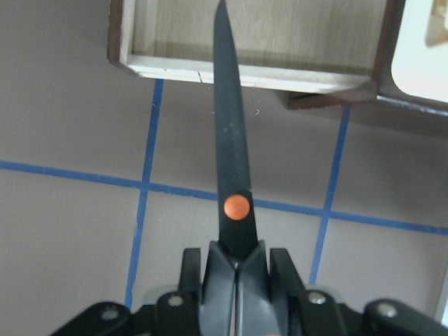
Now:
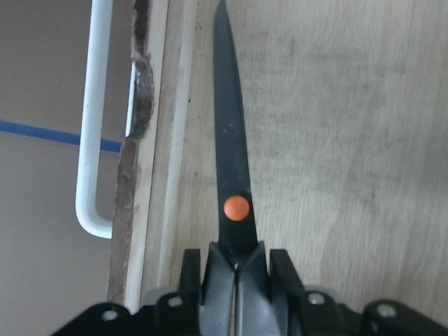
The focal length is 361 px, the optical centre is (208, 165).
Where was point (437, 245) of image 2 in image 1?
[352, 4]
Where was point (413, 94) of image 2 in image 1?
out of view
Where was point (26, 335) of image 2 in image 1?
[36, 143]
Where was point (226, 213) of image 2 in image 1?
moved
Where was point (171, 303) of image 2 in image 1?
on the gripper
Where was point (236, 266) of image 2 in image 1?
moved
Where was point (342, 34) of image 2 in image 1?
out of view
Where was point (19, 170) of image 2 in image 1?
[27, 0]
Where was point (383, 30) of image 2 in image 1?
out of view
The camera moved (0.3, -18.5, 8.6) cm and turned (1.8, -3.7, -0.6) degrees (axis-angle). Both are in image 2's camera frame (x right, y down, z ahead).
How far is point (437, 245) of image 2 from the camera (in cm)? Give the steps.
In image 1: (352, 4)
Lens distortion: small
With the camera's turn undone = (352, 4) rotated by (-1.8, 3.7, 0.6) degrees = (379, 15)
Disparity in y = 15 - 245 = -230 px
Pixels from centre = 15 - 165 = -150 px
Depth = (focal length * move down - pixels from centre * move ahead) / disparity = (361 * (-18.5) - (-150) * 8.6) / (-230) = (-6678.5 - (-1290)) / (-230) = -5388.5 / (-230) = 23.4 cm
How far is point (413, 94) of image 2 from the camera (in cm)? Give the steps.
In image 1: out of view, so can't triangulate
Depth: about 22.7 cm
